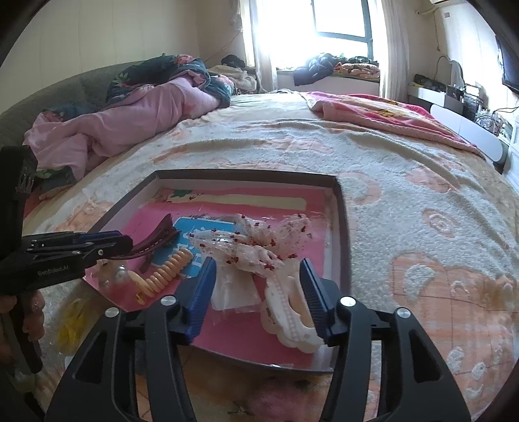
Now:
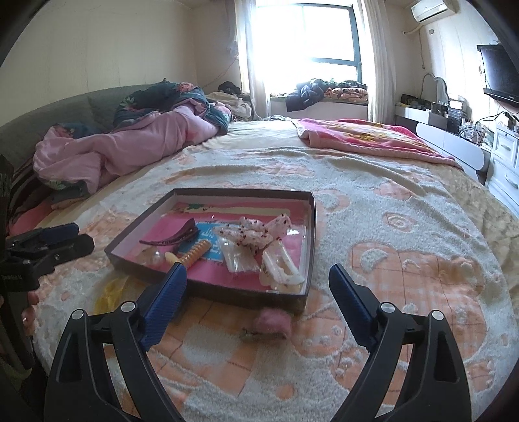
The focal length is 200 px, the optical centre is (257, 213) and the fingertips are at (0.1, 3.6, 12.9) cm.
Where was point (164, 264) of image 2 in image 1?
[130, 284]
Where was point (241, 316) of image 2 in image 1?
[233, 381]
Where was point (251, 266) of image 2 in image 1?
[249, 297]
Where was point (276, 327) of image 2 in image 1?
[283, 417]
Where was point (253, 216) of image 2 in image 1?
[254, 209]
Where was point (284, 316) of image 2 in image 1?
[296, 401]
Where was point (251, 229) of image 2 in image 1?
[249, 240]
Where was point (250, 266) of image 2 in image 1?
[246, 296]
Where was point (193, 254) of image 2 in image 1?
[170, 269]
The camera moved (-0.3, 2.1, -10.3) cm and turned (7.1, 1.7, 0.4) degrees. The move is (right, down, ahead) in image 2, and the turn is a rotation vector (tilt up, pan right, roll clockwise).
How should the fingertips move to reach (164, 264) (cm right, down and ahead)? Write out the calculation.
Same point in image 1: (130, 284)
Lens distortion: too large to triangulate
Depth by eye ~ 25.4 cm
Right of the camera ~ -13.2 cm
Down from the camera ~ 7.3 cm
Offset = (right, down, depth) - fingertips = (-13.2, 7.3, 25.4) - (0.1, 3.6, 12.9) = (-13.3, 3.7, 12.5) cm
If I closed now, would that point be between the fingertips? no
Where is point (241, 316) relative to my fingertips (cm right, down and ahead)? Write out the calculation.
Same point in image 1: (233, 381)
Lens distortion: too large to triangulate
Depth by eye ~ 19.4 cm
Right of the camera ~ -1.7 cm
Down from the camera ~ 11.1 cm
Offset = (right, down, depth) - fingertips = (-1.7, 11.1, 19.4) - (0.1, 3.6, 12.9) = (-1.8, 7.5, 6.5) cm
If I closed now, would that point be between the fingertips? no
